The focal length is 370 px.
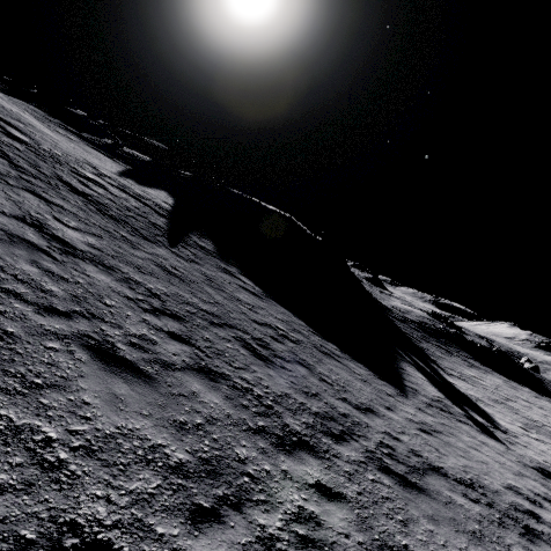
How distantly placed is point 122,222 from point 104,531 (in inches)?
470

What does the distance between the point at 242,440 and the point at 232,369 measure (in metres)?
2.17

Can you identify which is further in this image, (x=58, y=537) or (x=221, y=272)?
(x=221, y=272)

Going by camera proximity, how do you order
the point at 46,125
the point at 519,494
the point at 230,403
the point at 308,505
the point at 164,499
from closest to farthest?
the point at 164,499 → the point at 308,505 → the point at 230,403 → the point at 519,494 → the point at 46,125

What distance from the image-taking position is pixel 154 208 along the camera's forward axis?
1989 cm

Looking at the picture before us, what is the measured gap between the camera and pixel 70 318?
20.6 ft

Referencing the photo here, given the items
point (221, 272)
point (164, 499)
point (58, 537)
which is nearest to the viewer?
point (58, 537)

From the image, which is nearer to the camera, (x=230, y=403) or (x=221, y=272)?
(x=230, y=403)

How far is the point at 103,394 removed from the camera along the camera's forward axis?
5.05m

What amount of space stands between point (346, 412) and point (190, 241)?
1140 cm

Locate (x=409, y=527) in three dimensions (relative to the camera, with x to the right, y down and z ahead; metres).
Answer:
(2.17, 4.10, 5.83)

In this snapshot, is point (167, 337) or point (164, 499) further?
point (167, 337)

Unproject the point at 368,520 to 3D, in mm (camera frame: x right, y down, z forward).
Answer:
(1424, 3741, 5486)

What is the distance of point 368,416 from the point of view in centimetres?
960

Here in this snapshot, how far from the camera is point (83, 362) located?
17.8ft

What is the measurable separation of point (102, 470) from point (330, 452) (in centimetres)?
430

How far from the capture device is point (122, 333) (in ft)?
22.1

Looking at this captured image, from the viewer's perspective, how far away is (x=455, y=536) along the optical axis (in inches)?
246

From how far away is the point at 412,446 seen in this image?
916 centimetres

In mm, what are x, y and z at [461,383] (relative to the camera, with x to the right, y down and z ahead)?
(11558, 6779, 22609)

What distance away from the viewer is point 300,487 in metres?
5.42

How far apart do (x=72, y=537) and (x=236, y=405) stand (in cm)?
357

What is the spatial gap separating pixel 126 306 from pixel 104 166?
19.3 meters
